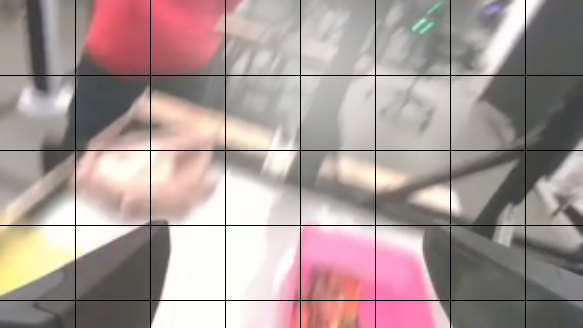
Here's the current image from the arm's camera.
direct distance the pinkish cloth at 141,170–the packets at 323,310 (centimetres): 35
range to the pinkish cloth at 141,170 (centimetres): 60
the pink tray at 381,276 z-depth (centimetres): 61
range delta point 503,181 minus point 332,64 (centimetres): 12
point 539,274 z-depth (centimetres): 8
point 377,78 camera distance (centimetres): 406
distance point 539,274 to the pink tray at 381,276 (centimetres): 57
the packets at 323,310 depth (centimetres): 51
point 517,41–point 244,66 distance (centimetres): 267
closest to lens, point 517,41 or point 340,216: point 340,216
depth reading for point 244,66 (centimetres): 285
